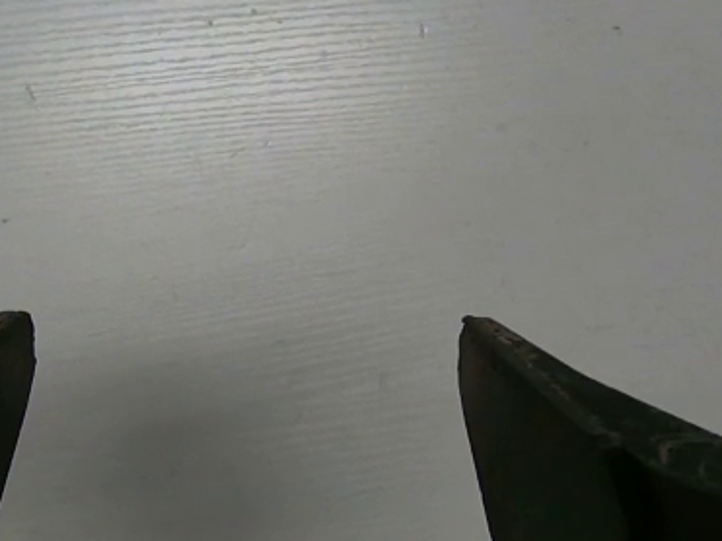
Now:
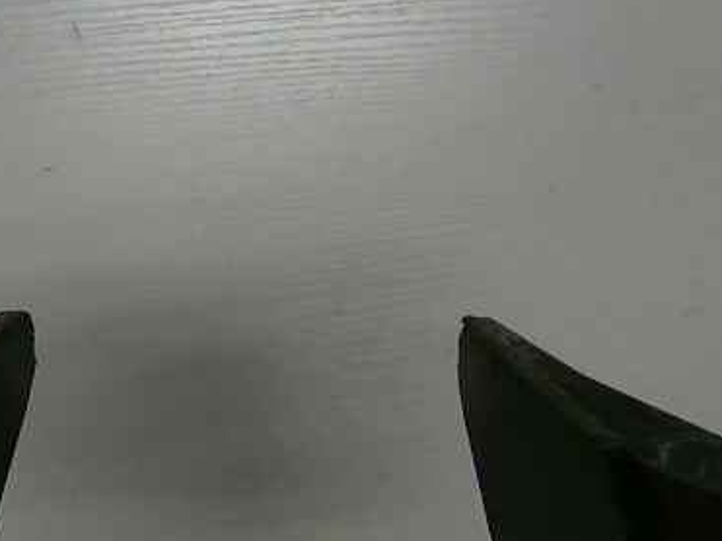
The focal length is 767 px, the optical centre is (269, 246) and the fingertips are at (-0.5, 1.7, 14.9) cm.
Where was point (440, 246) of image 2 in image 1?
[371, 278]
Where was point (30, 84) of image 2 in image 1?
out of view
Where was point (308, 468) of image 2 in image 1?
[261, 493]
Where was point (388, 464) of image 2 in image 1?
[336, 485]
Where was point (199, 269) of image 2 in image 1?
[148, 308]
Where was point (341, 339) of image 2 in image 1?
[285, 368]
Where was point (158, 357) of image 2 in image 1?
[111, 394]
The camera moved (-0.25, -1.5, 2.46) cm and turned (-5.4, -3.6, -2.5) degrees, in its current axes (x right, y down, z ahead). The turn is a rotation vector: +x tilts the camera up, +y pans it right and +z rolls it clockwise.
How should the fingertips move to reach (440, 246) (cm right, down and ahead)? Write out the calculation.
Same point in image 1: (371, 278)
Lens distortion: small
Corrected for the turn = (371, 278) rotated by (5.4, 3.6, 2.5) degrees = (421, 211)
Parallax in y = 211 - 246 = -35 px
Pixels from centre = 211 - 246 = -35 px
Depth = (focal length * move down - pixels from centre * move ahead) / parallax = (767 * (-1.5) - (-35) * 2.46) / (-35) = (-1150.5 - (-86.1)) / (-35) = -1064.4 / (-35) = 30.4 cm
Right of the camera = (x - centre x) * depth / focal length = (440 - 269) * 30.4 / 767 = 6.8 cm
Down from the camera = (y - centre y) * depth / focal length = (246 - 246) * 30.4 / 767 = 0.0 cm
Offset = (right, down, depth) - fingertips = (6.8, 0.0, 30.4) - (-0.5, 1.7, 14.9) = (7.3, -1.7, 15.5) cm
Between the fingers? no
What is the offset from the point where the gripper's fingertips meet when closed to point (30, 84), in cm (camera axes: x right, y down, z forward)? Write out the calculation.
Same point in image 1: out of view, so can't triangulate
Estimated depth ~ 28.4 cm
Right of the camera = (x - centre x) * depth / focal length = (30 - 269) * 28.4 / 767 = -8.8 cm
Down from the camera = (y - centre y) * depth / focal length = (84 - 246) * 28.4 / 767 = -6.0 cm
Offset = (right, down, depth) - fingertips = (-8.8, -6.0, 28.4) - (-0.5, 1.7, 14.9) = (-8.3, -7.7, 13.5) cm
Between the fingers? no
